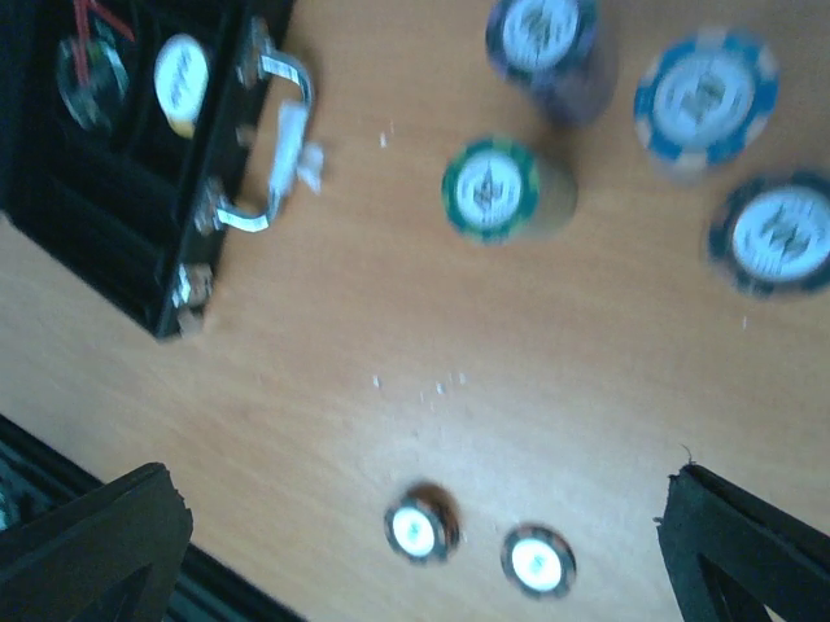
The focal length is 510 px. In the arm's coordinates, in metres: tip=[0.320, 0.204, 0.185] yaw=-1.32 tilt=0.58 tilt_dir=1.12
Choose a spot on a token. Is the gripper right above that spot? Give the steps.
Token: at (707, 96)
Spot straight below the gripper: (583, 351)
Gap right in the image ≈ 0.047 m
Gap up in the image ≈ 0.095 m
Image right, in the arm's axes = (cos(yaw), sin(yaw)) = (cos(-1.32), sin(-1.32)) = (0.248, -0.969)
Image up, in the arm's axes = (-sin(yaw), cos(yaw)) = (0.969, 0.248)
Move = gap right × image right + gap up × image up = 0.047 × (0.248, -0.969) + 0.095 × (0.969, 0.248) = (0.104, -0.022) m
New position = tip + move = (0.320, 0.204) + (0.104, -0.022) = (0.424, 0.182) m
Distance to move = √(0.104² + (-0.022)²) = 0.106 m
Lined up (within 0.02 m)? 0.106 ≥ 0.02, so no
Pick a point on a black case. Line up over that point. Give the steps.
Black case: at (105, 201)
Spot straight below the gripper: (583, 351)
Gap right in the image ≈ -0.345 m
Gap up in the image ≈ 0.089 m
Image right, in the arm's axes = (cos(yaw), sin(yaw)) = (cos(-1.32), sin(-1.32)) = (0.248, -0.969)
Image up, in the arm's axes = (-sin(yaw), cos(yaw)) = (0.969, 0.248)
Move = gap right × image right + gap up × image up = -0.345 × (0.248, -0.969) + 0.089 × (0.969, 0.248) = (0.001, 0.356) m
New position = tip + move = (0.320, 0.204) + (0.001, 0.356) = (0.321, 0.560) m
Distance to move = √(0.001² + 0.356²) = 0.356 m
Already lined up (within 0.02 m)? 0.356 ≥ 0.02, so no
